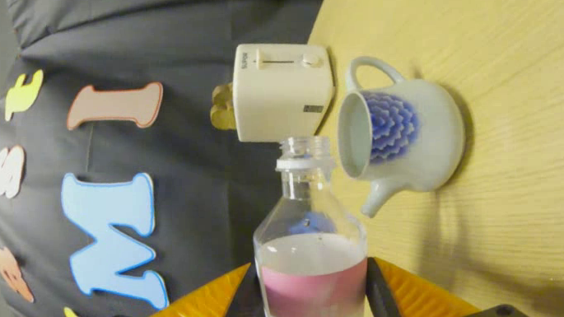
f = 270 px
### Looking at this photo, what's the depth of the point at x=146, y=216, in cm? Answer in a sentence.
In camera coordinates, the point at x=146, y=216 has a depth of 54 cm.

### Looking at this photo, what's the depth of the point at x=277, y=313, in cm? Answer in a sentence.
In camera coordinates, the point at x=277, y=313 has a depth of 12 cm.

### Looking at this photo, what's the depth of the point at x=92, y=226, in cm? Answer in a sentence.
In camera coordinates, the point at x=92, y=226 has a depth of 52 cm.

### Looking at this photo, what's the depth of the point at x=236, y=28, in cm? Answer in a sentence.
In camera coordinates, the point at x=236, y=28 has a depth of 70 cm.

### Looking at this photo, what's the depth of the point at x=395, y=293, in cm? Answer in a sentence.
In camera coordinates, the point at x=395, y=293 has a depth of 9 cm.

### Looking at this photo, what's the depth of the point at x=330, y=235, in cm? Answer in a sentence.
In camera coordinates, the point at x=330, y=235 has a depth of 11 cm.

